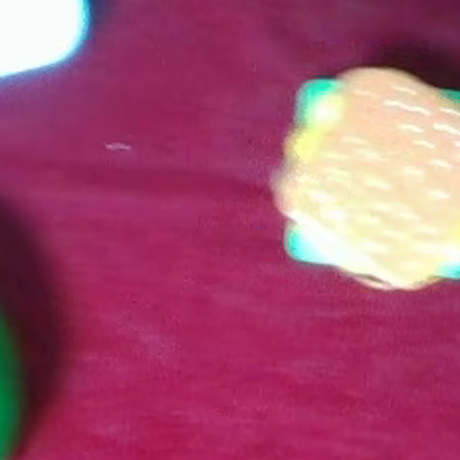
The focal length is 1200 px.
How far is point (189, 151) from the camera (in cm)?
36.3
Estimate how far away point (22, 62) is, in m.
0.351
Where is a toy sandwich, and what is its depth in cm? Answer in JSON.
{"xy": [389, 181], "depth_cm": 33.8}
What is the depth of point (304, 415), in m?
0.371
